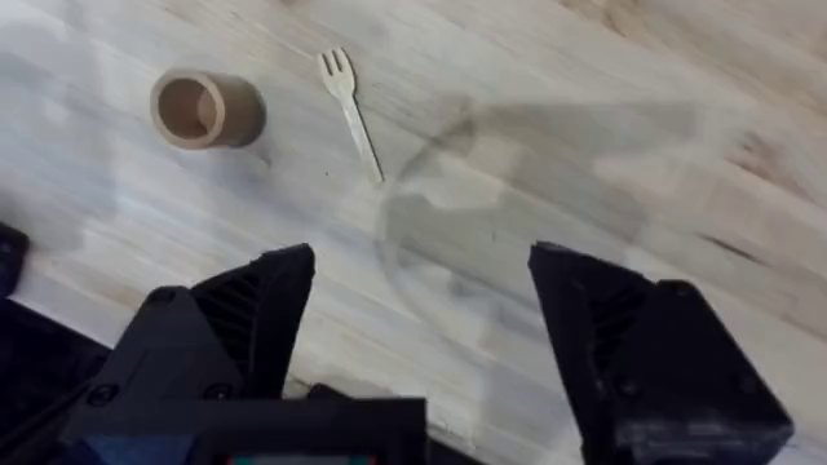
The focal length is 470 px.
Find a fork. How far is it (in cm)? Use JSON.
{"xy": [334, 62], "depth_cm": 37.6}
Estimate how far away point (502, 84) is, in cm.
37.2
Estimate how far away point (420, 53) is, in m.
0.373
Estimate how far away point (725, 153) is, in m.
0.369
